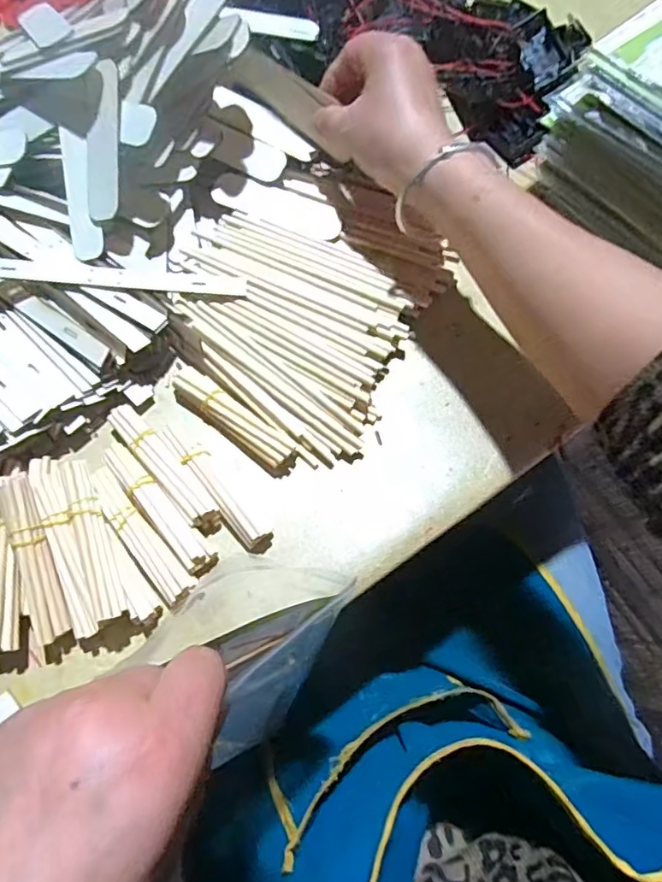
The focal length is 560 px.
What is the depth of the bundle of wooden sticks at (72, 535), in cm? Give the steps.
Endpoints: (45, 459), (104, 624)
Physical size ≈ 11.2 cm
Apparent size = √((104 - 45)² + (624 - 459)²) = 175 px
Distance from the camera = focal length × physical size / apparent size = 560 × 11.2 / 175 = 35.8 cm
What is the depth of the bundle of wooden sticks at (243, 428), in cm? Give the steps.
Endpoints: (174, 373), (294, 467)
Physical size ≈ 10.7 cm
Apparent size = √((294 - 174)² + (467 - 373)²) = 152 px
Distance from the camera = focal length × physical size / apparent size = 560 × 10.7 / 152 = 39.4 cm
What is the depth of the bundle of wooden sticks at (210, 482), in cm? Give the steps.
Endpoints: (167, 426), (266, 551)
Physical size ≈ 10.7 cm
Apparent size = √((266 - 167)² + (551 - 426)²) = 159 px
Distance from the camera = focal length × physical size / apparent size = 560 × 10.7 / 159 = 37.7 cm
